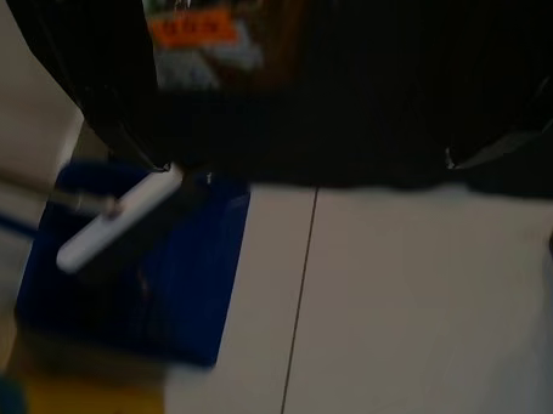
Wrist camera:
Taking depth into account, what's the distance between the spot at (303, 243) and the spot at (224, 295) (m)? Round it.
0.13 m

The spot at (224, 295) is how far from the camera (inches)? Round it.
Depth: 27 in.

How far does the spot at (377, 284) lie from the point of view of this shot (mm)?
The spot at (377, 284) sits about 643 mm away.

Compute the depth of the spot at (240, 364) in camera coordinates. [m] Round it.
That's 0.66 m.

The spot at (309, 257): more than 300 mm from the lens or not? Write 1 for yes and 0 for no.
1

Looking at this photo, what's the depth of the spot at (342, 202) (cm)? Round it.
Looks like 69 cm.

